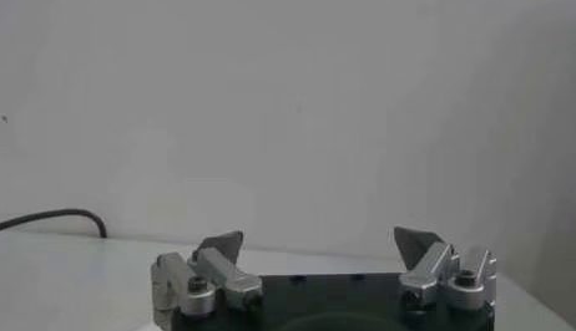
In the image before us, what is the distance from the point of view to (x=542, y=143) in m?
0.546

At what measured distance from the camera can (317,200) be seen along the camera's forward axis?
20.56 inches

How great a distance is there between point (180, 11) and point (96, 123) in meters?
0.159

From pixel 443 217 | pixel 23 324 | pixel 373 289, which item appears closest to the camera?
pixel 373 289

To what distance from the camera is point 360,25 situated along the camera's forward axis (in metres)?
0.489

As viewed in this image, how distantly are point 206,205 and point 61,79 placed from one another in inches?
8.49

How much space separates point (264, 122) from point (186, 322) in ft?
1.222

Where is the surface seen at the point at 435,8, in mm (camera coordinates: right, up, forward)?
(185, 197, 495)

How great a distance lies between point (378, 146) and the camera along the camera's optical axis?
1.701ft

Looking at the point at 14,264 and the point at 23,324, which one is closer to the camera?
the point at 23,324

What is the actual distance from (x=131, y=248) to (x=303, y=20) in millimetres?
332

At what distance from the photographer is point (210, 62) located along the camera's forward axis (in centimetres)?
47.8

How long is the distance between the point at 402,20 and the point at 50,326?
1.551ft

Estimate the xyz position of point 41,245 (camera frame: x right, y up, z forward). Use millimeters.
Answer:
(-268, -87, 463)

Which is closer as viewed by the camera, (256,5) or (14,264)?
(14,264)

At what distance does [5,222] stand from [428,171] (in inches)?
20.05

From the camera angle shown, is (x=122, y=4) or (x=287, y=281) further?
(x=122, y=4)

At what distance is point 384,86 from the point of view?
505mm

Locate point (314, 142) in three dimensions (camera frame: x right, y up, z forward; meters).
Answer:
(0.034, 0.029, 0.508)

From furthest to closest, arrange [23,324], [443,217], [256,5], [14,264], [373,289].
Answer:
1. [443,217]
2. [256,5]
3. [14,264]
4. [23,324]
5. [373,289]

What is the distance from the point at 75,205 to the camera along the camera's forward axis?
49.3 centimetres

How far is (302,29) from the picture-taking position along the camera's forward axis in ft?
1.581

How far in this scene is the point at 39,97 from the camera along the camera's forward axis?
18.37 inches
